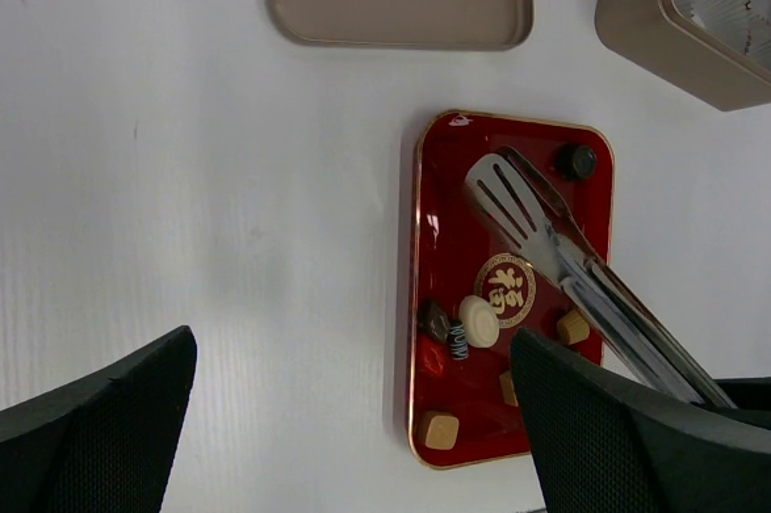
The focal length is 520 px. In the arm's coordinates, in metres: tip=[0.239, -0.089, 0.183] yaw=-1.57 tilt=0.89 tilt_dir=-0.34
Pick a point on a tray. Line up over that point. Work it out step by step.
Tray: at (441, 236)
Spot straight below the gripper: (246, 296)
Offset right in the image ≈ 0.132 m
Offset up in the image ≈ 0.037 m
Image right, in the arm's axes = (cos(yaw), sin(yaw)) = (cos(-1.57), sin(-1.57)) = (0.001, -1.000)
Image up, in the arm's axes = (-sin(yaw), cos(yaw)) = (1.000, 0.001)
Move = offset right × image right + offset up × image up = 0.132 × (0.001, -1.000) + 0.037 × (1.000, 0.001) = (0.037, -0.132) m
Target = tip + move = (0.239, -0.089) + (0.037, -0.132) = (0.276, -0.221) m
Distance to move = √(0.037² + (-0.132)²) = 0.137 m
Lined up to begin with (within 0.02 m)? 0.137 ≥ 0.02, so no
